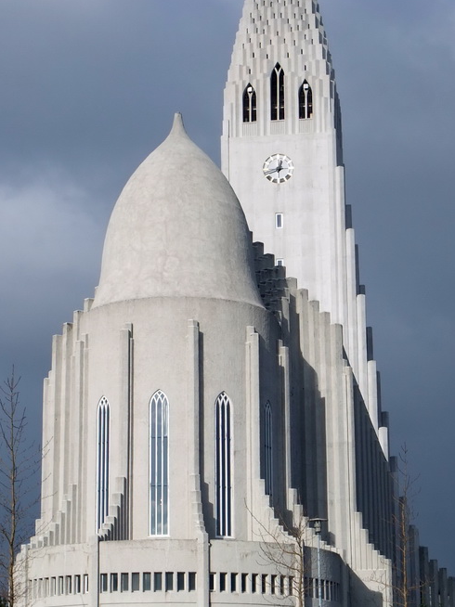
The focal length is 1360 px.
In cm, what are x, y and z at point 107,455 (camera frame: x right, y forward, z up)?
(-509, 5741, -643)

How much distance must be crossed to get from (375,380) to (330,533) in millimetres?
16579

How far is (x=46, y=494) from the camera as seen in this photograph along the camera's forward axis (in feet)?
206

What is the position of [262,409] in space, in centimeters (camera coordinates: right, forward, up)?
(149, 5818, -456)

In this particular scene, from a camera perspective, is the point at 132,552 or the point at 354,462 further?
the point at 354,462

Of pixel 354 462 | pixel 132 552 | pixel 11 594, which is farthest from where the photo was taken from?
pixel 354 462

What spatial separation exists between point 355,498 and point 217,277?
13.1m

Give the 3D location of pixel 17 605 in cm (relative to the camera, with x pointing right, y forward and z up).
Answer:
(-927, 5976, -1332)

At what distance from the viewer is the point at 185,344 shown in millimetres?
57256

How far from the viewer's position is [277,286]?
224ft

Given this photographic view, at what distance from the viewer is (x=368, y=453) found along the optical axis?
70.3 meters

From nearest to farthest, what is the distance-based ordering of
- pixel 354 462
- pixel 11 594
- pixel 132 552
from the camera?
pixel 11 594
pixel 132 552
pixel 354 462

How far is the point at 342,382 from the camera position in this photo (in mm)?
66321

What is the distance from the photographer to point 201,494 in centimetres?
5545

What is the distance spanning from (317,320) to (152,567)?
1901cm

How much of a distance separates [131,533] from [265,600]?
6.24m

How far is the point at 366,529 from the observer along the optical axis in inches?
2569

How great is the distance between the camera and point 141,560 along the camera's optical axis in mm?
52808

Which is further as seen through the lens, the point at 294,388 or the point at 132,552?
the point at 294,388

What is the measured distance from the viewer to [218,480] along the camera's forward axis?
56209 millimetres

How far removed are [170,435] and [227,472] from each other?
9.37ft

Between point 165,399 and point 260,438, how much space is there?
4359mm

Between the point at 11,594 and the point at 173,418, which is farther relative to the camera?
the point at 173,418
